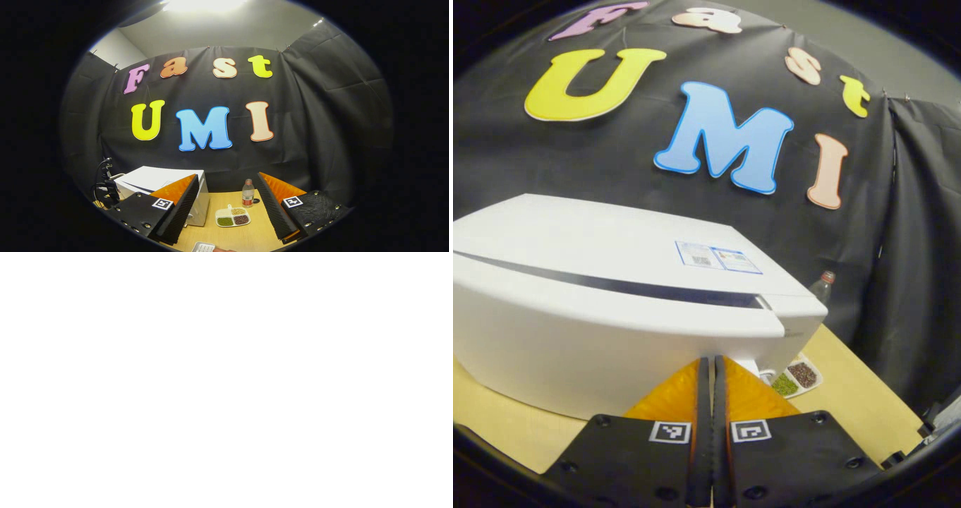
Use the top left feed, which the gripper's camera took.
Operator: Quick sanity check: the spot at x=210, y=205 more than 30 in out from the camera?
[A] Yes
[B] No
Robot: [B] No
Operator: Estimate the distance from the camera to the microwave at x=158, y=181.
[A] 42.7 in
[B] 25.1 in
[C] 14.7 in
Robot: [C] 14.7 in
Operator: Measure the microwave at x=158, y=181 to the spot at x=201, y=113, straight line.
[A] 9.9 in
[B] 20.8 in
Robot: [B] 20.8 in
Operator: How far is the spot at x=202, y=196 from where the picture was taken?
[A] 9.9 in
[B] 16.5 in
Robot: [B] 16.5 in
